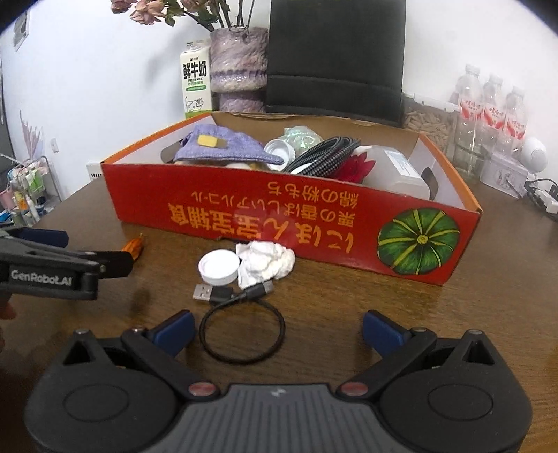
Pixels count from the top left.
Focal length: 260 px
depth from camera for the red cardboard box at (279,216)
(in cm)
Depth: 18.3 cm.
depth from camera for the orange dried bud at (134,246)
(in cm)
Depth: 20.2 cm.
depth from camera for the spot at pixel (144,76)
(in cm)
Depth: 60.6 cm.
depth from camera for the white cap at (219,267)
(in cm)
Depth: 18.4 cm.
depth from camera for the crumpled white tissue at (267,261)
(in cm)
Depth: 17.9 cm.
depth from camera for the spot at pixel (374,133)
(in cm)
Depth: 32.2 cm.
